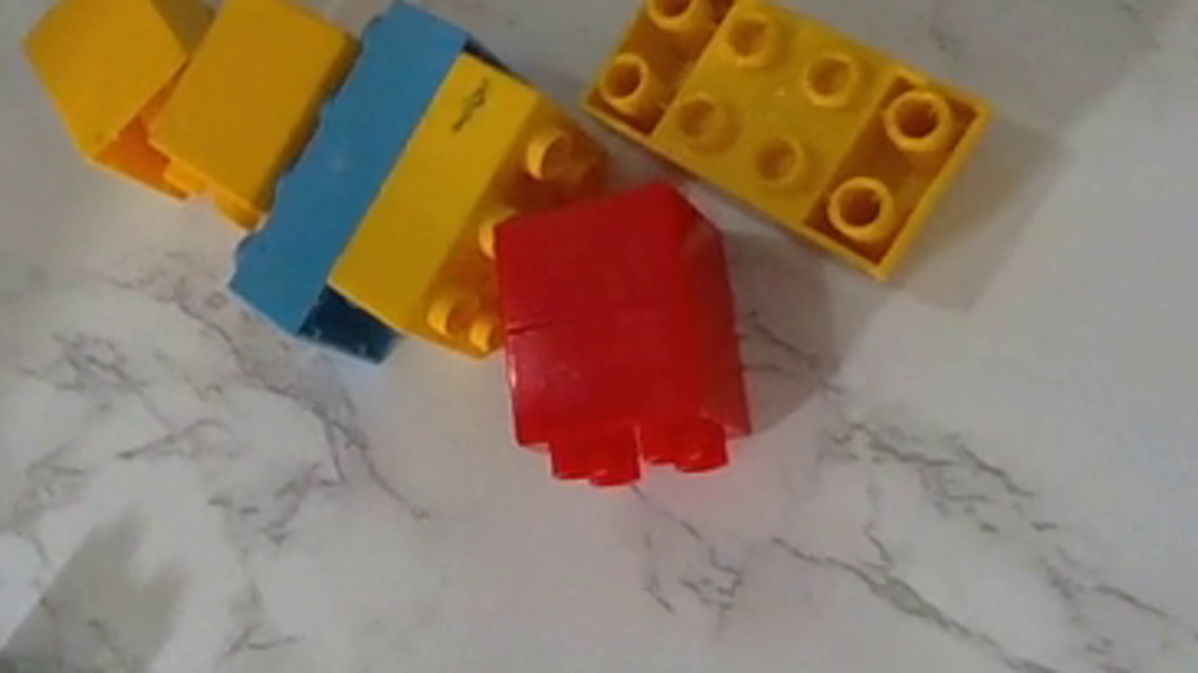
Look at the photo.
If you extend the line from the red brick at x=618, y=333 through the blue brick at x=346, y=178 beyond the blue brick at x=346, y=178, does it keep heading right or left horizontally? Left.
Suppose a light puff of air blows the long yellow brick at x=782, y=119 slightly toward the camera's right. Do the long yellow brick at x=782, y=119 and the blue brick at x=346, y=178 end up further apart or closer together? Further apart.
If you stood in front of the camera facing into its lens, which hand would be on the side of the long yellow brick at x=782, y=119: left or right? Left.
